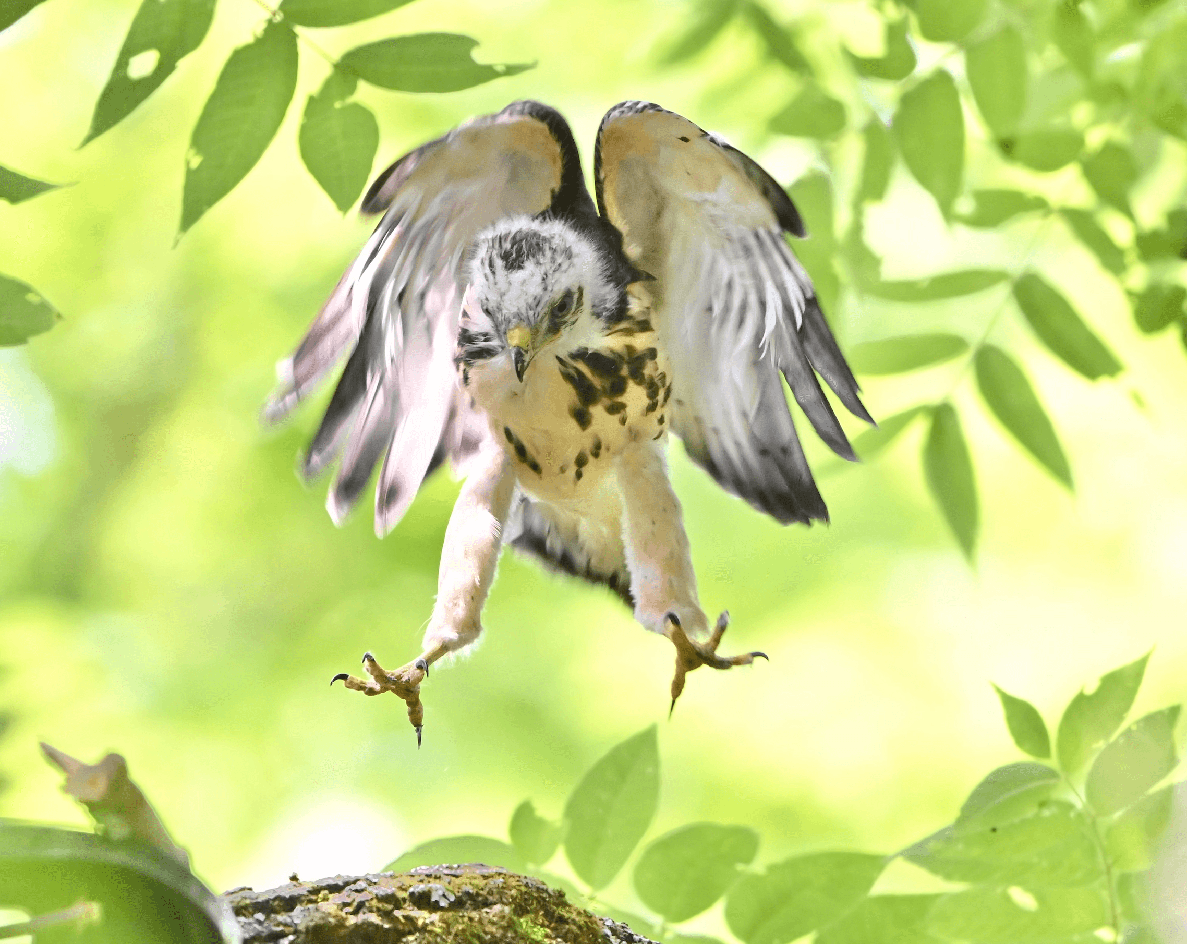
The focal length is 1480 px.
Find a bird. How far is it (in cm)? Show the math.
Location: (569, 362)
Edges: (331, 680), (773, 182)
Size in the image = √((773 − 331)² + (680 − 182)²) = 666 px
Real size ≈ 30.1 cm
Distance = focal length × real size / size in the image = 1480 × 30.1 / 666 = 66.9 cm
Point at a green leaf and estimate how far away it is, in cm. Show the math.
Location: (240, 119)
Edges: (181, 230), (285, 26)
Size in the image = √((285 − 181)² + (230 − 26)²) = 229 px
Real size ≈ 10.3 cm
Distance = focal length × real size / size in the image = 1480 × 10.3 / 229 = 66.6 cm
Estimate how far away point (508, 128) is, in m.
0.637
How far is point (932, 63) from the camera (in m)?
0.845
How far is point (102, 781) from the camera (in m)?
0.566
